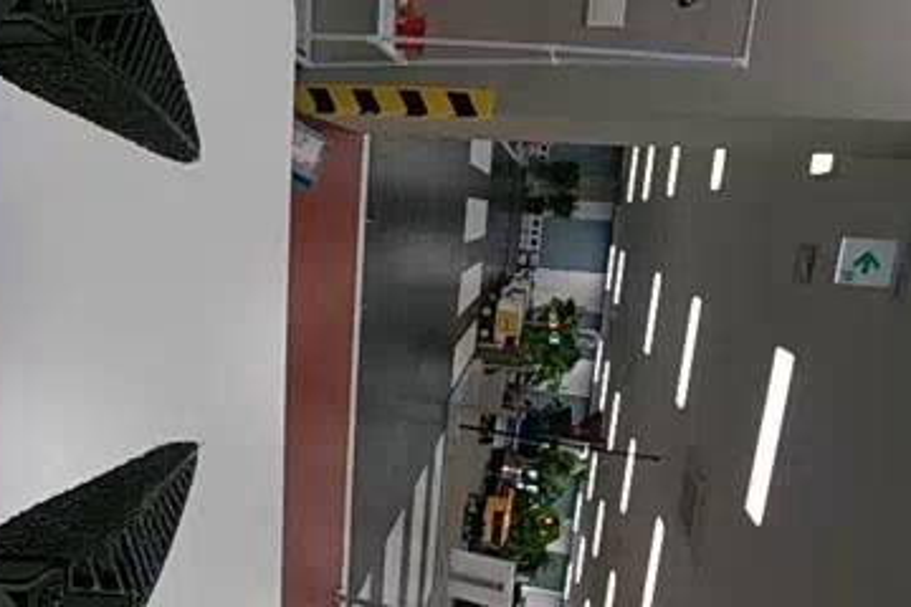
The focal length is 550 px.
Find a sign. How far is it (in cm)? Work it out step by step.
Pixel: (866, 266)
Endpoints: (864, 287), (870, 239)
Size in pixels = √((870 − 864)² + (287 − 239)²) = 48 px
Actual size ≈ 23.2 cm
Distance = focal length × actual size / size in pixels = 550 × 23.2 / 48 = 265.8 cm
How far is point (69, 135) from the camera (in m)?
0.322
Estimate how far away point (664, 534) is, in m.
6.229
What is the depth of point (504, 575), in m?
6.944
